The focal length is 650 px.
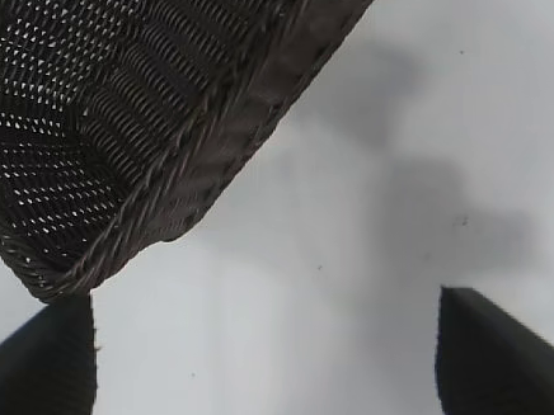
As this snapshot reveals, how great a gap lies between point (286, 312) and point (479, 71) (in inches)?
6.26

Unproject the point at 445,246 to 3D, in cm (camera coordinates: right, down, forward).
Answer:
(8.1, 1.9, 32.0)

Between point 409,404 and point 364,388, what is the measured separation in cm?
2.3

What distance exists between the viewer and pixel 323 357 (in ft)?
1.11

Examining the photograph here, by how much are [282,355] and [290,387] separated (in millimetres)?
16

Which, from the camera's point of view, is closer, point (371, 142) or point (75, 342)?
point (75, 342)

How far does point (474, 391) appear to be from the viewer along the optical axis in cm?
10.7

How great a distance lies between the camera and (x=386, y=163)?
341 millimetres

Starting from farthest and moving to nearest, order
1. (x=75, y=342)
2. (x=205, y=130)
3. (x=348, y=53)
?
(x=348, y=53), (x=205, y=130), (x=75, y=342)

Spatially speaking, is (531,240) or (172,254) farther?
(172,254)

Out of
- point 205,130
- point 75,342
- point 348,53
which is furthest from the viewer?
point 348,53

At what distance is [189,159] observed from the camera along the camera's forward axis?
277 mm

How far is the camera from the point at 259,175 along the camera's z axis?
14.81 inches

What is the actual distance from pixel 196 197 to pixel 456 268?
0.460ft

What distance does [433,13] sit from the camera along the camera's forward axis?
1.131 feet

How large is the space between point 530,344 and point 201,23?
1.121 feet

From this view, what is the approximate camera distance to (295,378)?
34.2 centimetres

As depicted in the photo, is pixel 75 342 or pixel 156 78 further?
pixel 156 78

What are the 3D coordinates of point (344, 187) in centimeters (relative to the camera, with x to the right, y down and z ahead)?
(3.6, -1.1, 35.0)

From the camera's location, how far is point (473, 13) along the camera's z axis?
0.34 m

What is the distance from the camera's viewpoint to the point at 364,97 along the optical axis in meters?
0.35

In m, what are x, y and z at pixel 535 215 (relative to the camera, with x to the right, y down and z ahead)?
(0.117, 0.003, 0.303)

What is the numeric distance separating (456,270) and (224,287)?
0.13 meters
